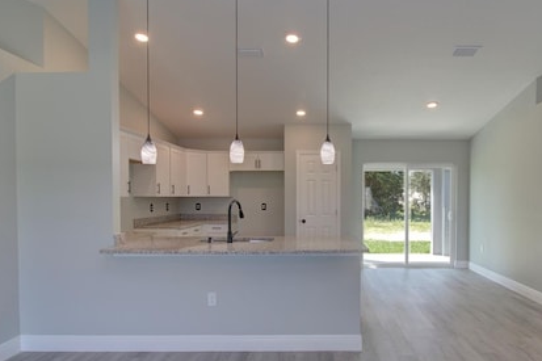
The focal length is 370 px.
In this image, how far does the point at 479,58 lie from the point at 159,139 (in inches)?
180

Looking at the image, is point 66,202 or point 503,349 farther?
point 66,202

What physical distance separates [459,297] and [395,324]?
5.00 feet

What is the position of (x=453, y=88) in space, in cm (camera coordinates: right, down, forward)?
(247, -123, 480)

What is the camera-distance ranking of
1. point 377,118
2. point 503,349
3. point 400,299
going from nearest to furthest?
point 503,349
point 400,299
point 377,118

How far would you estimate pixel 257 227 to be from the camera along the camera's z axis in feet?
22.4

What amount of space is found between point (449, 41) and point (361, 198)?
11.6 feet

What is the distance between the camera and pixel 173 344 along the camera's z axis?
3.25 metres

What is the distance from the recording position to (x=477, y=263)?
6.07 metres

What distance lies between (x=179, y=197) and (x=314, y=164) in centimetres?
249

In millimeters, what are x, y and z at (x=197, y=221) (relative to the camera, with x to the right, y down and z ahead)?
(-1235, 741, 6709)

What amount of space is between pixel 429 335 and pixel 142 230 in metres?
3.93

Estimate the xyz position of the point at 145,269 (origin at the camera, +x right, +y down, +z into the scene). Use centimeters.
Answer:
(-106, 78, 333)

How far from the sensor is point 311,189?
6.11 meters

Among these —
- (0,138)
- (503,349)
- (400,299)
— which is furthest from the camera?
(400,299)

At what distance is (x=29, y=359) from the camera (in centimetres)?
326

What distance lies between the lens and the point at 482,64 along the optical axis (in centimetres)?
420

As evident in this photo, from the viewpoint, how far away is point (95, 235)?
338 cm

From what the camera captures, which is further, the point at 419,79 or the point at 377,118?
the point at 377,118

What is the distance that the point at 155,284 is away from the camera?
332 centimetres

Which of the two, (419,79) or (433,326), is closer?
(433,326)

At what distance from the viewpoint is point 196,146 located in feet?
23.3

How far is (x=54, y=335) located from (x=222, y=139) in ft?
13.9
